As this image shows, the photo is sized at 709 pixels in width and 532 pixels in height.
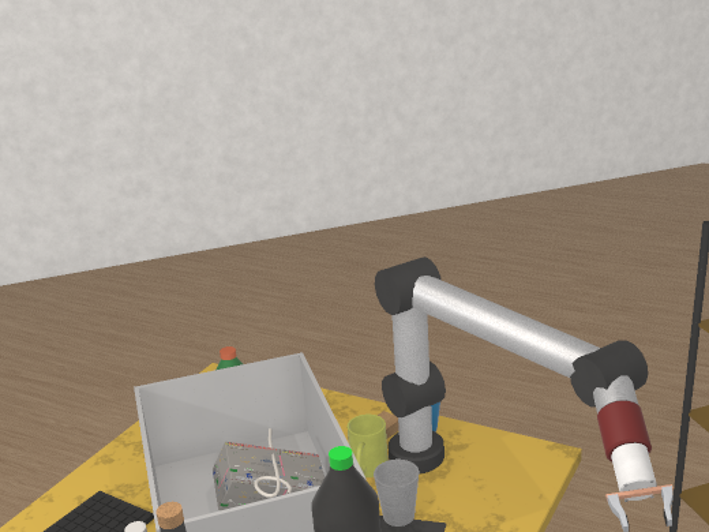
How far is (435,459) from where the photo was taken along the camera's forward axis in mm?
1605

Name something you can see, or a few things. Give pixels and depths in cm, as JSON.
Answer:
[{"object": "cup", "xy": [397, 497], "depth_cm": 145.2}]

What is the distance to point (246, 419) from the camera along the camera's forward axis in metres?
1.703

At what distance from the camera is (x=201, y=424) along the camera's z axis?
1.680 m

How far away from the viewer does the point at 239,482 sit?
1.426m

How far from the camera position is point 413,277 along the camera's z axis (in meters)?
1.475

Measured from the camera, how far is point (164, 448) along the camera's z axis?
5.503 feet

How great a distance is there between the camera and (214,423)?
168.7 cm

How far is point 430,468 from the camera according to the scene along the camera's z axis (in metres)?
1.606
